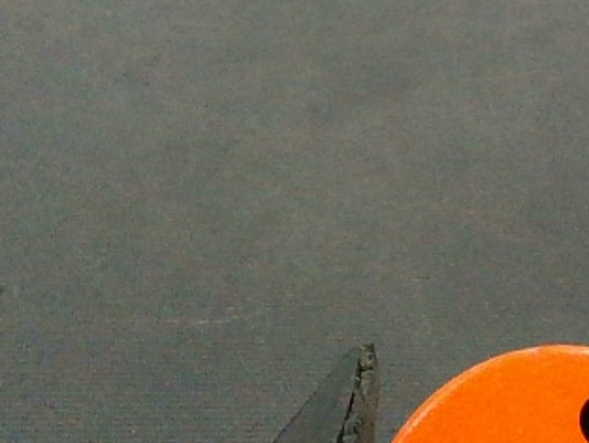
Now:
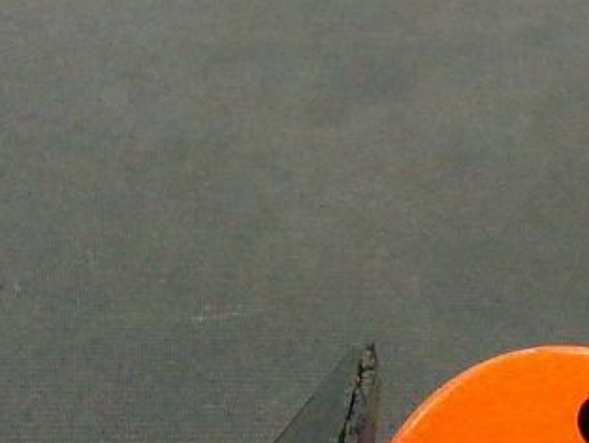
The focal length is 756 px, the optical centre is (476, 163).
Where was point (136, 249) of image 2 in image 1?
[136, 252]
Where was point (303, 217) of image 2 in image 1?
[304, 220]
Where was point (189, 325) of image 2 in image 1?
[189, 328]
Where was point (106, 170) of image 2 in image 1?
[106, 172]
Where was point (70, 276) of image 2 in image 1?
[70, 278]
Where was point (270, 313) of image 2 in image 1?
[270, 316]
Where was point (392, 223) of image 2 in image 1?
[393, 225]
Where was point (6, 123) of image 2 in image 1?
[6, 125]
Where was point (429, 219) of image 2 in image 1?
[430, 222]
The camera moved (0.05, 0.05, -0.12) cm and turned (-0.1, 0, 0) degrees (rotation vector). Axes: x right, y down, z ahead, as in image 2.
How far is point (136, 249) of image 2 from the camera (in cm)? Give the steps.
Same point in image 1: (136, 252)
Lens distortion: small
Corrected for the turn = (136, 252) rotated by (0.1, 0, 0) degrees = (136, 251)
Disparity in y = 251 - 249 = 2 px, too small to triangulate
Depth ≈ 35.0 cm
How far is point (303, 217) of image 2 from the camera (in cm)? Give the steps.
Same point in image 1: (304, 220)
Lens distortion: small
Corrected for the turn = (304, 220) rotated by (0.1, 0, 0) degrees = (304, 219)
Disparity in y = 219 - 217 = 2 px, too small to triangulate
Depth ≈ 37.4 cm
